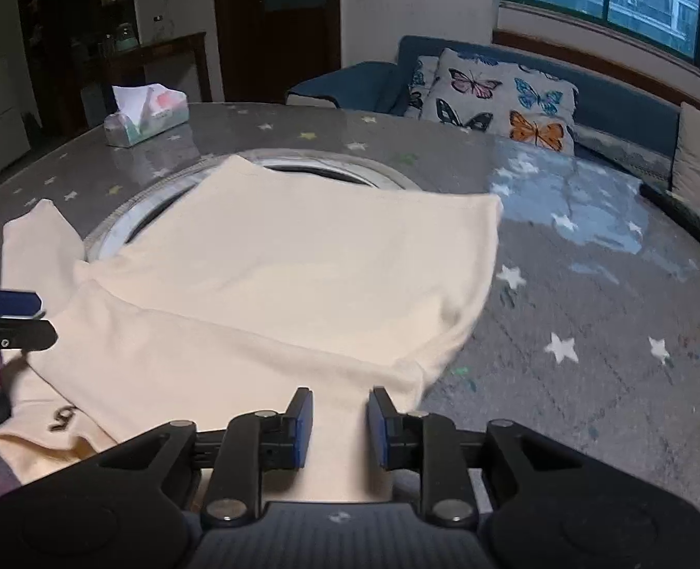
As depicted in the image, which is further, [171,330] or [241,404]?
[171,330]

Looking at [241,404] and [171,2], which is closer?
[241,404]

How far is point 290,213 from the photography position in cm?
32.2

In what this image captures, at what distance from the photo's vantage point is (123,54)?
5.298 feet

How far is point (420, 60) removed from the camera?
61.22 inches

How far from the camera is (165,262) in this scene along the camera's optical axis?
273 mm

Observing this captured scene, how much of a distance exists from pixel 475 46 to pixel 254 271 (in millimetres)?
1737

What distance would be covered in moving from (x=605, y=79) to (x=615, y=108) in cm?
14.1

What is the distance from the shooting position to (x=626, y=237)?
0.313m

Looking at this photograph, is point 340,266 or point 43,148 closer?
point 340,266

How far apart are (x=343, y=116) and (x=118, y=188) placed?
1.105 feet

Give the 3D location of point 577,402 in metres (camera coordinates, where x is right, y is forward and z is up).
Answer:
(0.127, 0.180, -0.064)

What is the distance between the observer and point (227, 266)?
0.883ft

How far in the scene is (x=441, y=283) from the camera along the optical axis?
0.244m

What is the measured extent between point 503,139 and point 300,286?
1.321 feet

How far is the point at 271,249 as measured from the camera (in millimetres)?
283

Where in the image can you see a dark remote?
[687,225]

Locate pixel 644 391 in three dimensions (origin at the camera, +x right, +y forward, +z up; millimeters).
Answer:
(184, 181, -63)
